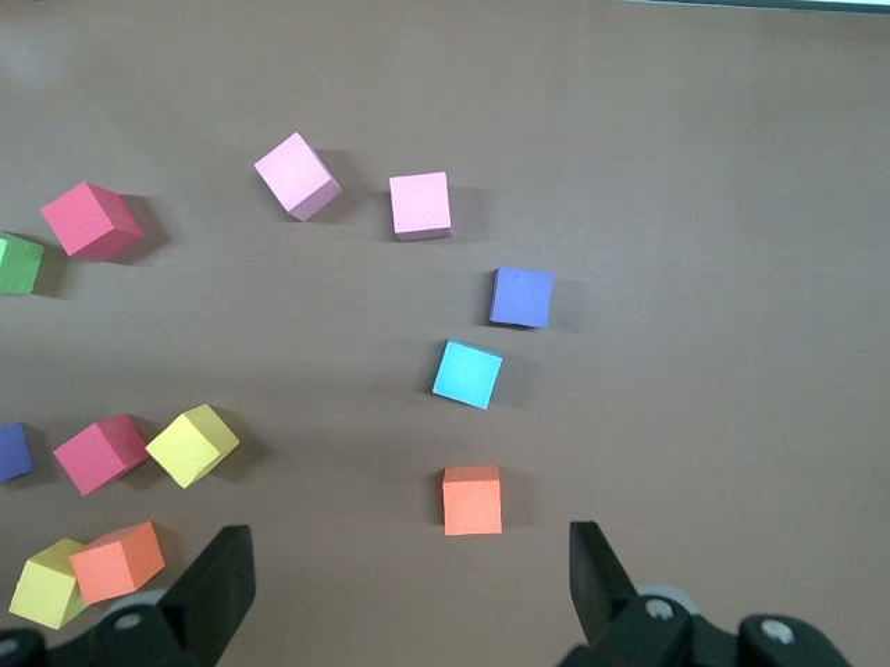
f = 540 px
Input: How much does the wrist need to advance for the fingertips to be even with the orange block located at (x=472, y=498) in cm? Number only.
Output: 40.2
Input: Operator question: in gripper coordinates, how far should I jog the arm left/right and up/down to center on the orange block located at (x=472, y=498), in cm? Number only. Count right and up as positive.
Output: +4.1, -16.4
